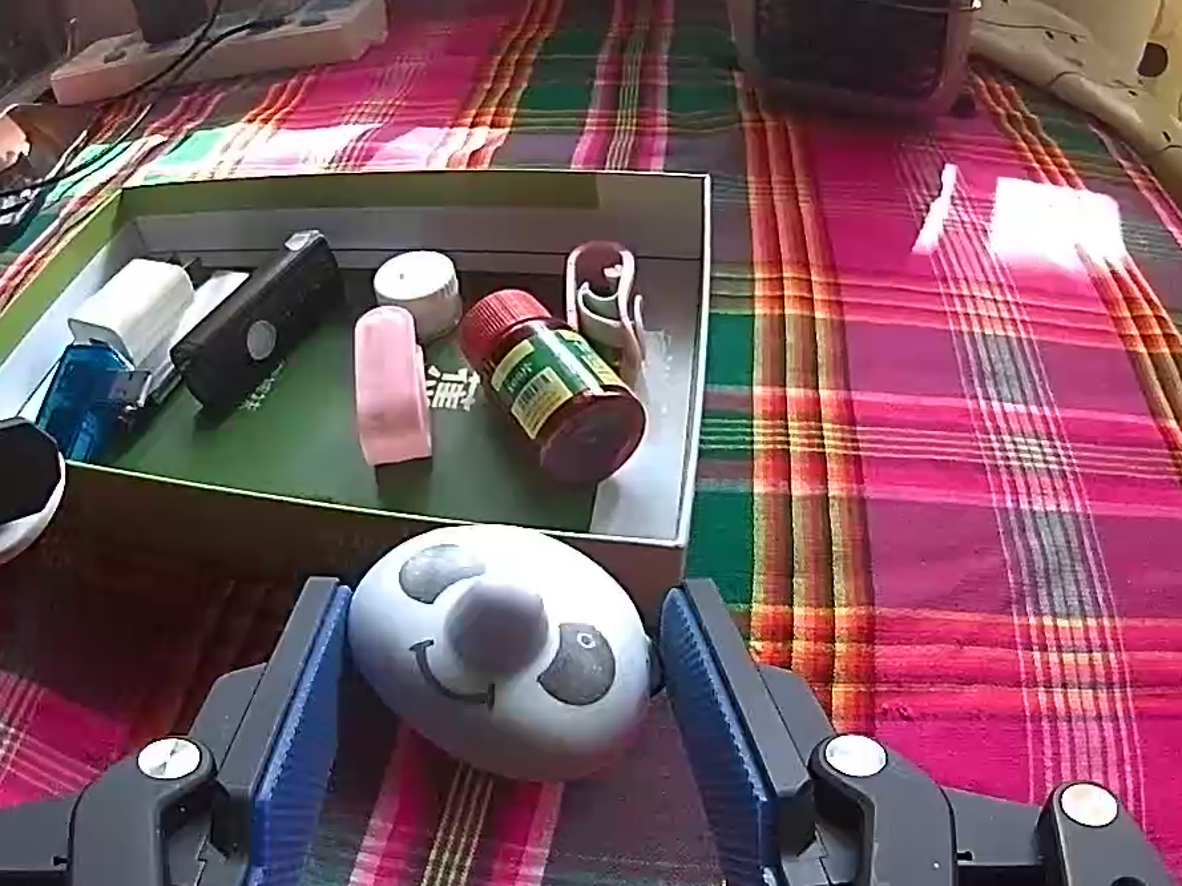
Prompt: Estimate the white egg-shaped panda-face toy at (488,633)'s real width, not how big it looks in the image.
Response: Roughly 0.044 m

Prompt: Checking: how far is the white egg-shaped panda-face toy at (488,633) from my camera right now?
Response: Roughly 0.102 m

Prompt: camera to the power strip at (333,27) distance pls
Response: Roughly 0.471 m

